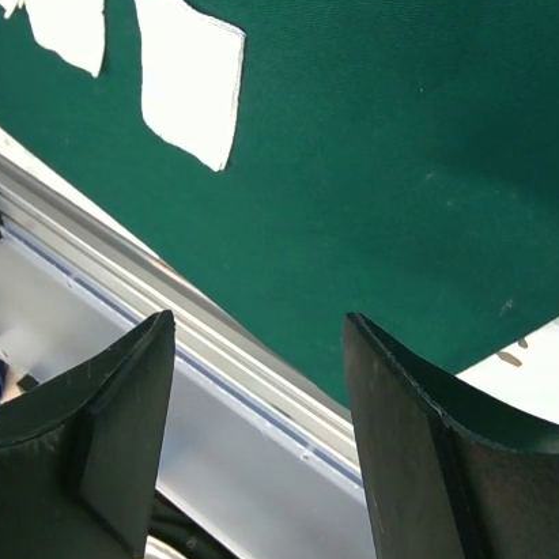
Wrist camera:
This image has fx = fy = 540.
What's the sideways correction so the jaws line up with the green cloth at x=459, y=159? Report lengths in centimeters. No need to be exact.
Estimate: 6 cm to the right.
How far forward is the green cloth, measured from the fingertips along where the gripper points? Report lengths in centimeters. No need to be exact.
Roughly 5 cm.
